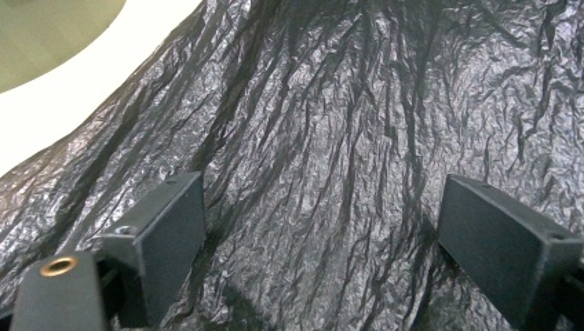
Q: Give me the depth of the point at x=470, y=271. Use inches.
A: Roughly 3.1 in.
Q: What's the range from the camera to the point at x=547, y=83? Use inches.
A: Approximately 5.2 in.
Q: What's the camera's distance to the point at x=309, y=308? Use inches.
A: I'd say 3.8 in.
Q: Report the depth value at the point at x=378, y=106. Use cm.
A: That's 12.9 cm.
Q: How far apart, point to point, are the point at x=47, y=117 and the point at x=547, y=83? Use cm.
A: They're about 21.7 cm apart.
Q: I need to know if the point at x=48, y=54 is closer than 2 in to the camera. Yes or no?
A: no
